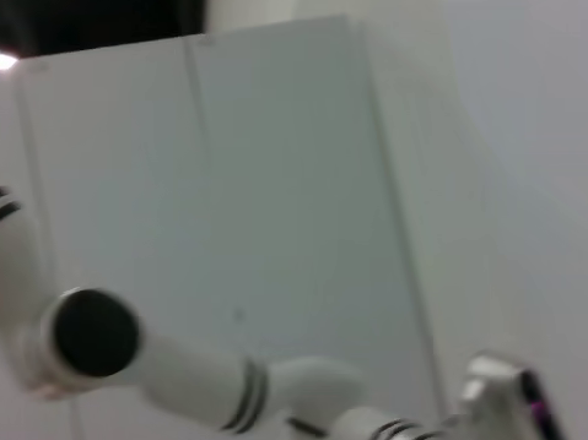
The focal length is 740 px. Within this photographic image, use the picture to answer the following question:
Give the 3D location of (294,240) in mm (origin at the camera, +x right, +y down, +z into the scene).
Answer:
(0, 44, 1576)

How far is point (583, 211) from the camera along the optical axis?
2.908ft

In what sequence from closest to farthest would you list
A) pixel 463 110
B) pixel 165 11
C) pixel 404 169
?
pixel 463 110 → pixel 404 169 → pixel 165 11

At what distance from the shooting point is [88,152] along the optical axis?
1616 mm

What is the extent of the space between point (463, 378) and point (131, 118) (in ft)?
2.879

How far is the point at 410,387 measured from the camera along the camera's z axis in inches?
59.94

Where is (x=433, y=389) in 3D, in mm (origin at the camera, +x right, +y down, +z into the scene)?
(283, 343, 1502)

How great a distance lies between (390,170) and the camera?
1.545 meters

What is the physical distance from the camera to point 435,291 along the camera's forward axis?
1.395 metres

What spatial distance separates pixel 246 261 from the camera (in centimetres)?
157.4

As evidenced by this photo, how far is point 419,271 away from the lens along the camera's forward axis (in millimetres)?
1463

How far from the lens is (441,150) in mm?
1262

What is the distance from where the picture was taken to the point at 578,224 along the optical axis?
2.950 ft

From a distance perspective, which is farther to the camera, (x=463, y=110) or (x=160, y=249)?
(x=160, y=249)

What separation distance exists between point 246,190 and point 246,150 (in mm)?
89

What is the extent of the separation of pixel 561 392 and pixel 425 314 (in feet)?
1.612

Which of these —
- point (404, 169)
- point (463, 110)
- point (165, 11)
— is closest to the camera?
point (463, 110)

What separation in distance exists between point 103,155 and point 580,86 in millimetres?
1057

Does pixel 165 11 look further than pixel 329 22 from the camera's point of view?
Yes

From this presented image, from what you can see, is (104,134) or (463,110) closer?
(463,110)

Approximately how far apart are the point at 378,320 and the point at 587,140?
766 millimetres

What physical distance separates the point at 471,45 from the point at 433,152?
0.242 meters

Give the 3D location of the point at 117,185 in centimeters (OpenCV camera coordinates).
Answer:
(-38.2, -7.4, 160.5)
